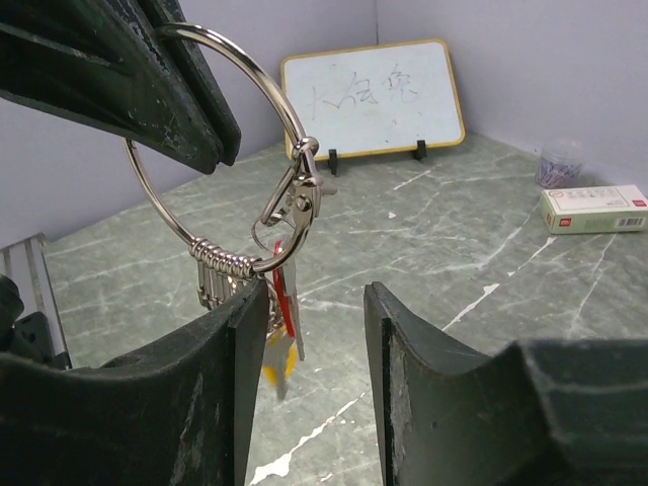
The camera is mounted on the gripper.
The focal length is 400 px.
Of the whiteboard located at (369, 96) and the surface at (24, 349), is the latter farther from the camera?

No

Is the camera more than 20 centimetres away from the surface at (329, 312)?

Yes

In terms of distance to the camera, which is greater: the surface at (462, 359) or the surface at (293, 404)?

Of the two, the surface at (462, 359) and the surface at (293, 404), the farther is the surface at (293, 404).

